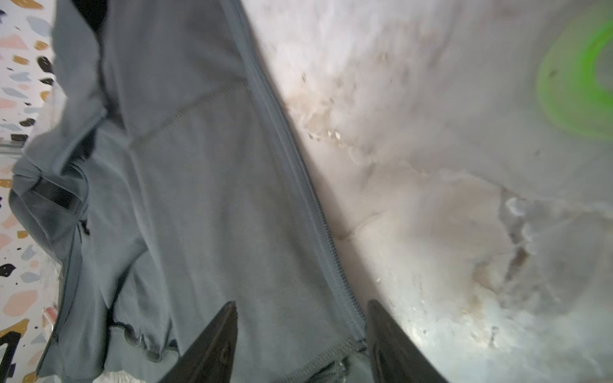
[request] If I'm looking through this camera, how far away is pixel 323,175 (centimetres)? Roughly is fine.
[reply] About 15 centimetres
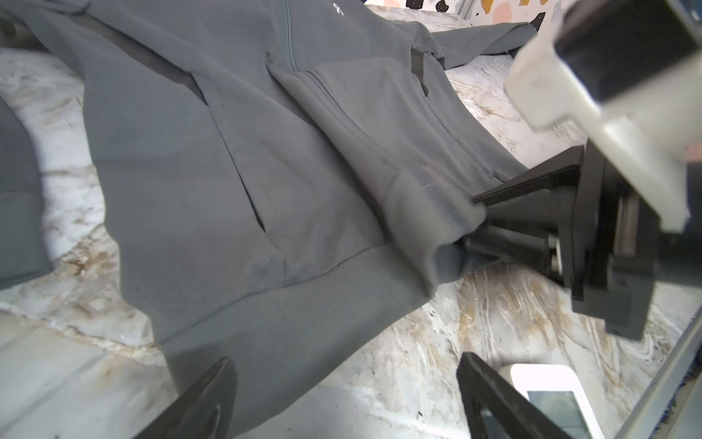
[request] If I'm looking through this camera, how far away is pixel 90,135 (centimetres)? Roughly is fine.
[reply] About 19 centimetres
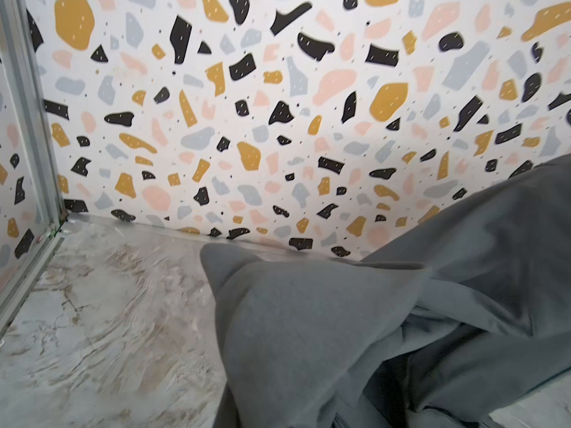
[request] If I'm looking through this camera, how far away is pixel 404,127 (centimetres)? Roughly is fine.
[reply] About 57 centimetres
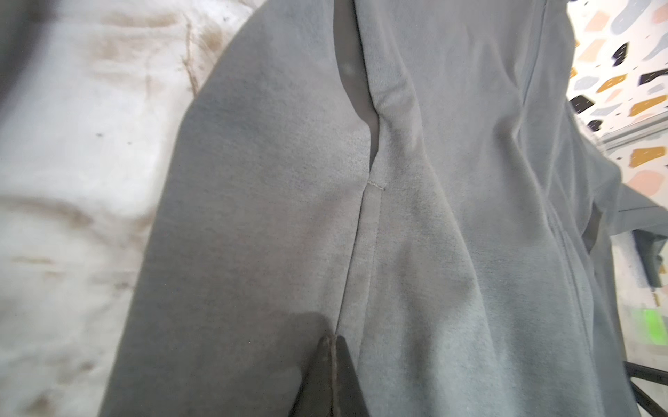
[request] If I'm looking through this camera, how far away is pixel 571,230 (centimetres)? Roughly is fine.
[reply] About 24 centimetres
